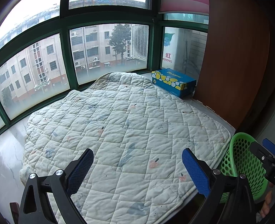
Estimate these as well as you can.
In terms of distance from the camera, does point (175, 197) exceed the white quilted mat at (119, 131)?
No
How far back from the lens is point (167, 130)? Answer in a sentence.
Along the camera's viewing axis, point (167, 130) is 14.6 inches out.
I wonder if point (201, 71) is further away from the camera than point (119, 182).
Yes
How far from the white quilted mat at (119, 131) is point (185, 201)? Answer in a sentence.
The direct distance between point (185, 201) and the white quilted mat at (119, 131) works out to 11.8 inches.
